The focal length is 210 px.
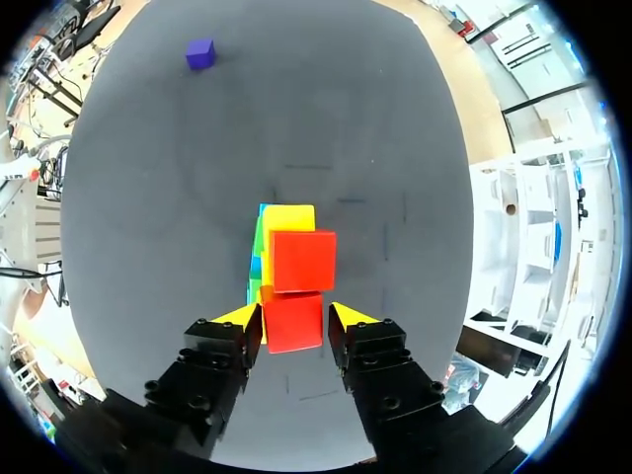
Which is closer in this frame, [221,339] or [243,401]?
[221,339]

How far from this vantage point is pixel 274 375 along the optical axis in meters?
0.211

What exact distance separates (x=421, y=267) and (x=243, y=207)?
236mm

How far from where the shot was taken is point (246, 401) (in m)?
0.203

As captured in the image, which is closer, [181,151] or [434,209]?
[181,151]

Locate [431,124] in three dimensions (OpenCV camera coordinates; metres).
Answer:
(0.201, -0.166, 0.253)

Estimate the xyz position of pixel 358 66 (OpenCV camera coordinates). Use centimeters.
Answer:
(8.1, -23.8, 22.6)

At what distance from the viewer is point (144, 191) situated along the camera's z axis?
0.178 m

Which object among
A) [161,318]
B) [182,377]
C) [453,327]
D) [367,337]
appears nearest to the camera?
[182,377]

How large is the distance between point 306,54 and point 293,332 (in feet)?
1.026

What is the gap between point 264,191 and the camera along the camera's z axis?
207 millimetres

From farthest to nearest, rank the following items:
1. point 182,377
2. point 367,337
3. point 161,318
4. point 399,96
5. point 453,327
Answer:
point 453,327 → point 399,96 → point 161,318 → point 367,337 → point 182,377

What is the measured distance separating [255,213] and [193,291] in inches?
4.22

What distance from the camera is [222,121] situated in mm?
195

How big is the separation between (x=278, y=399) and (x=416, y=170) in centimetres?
36.3

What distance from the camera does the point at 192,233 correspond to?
19.2 cm

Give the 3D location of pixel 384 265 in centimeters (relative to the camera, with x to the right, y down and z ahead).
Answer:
(9.8, 4.2, 23.7)

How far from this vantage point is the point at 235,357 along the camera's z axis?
6.2 centimetres

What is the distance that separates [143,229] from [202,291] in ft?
0.315

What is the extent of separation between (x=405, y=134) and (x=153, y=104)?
1.098ft

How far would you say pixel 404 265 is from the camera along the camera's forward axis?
24.3 centimetres

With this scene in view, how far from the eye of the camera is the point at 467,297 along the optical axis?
278 millimetres

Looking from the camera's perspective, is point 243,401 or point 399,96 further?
point 399,96
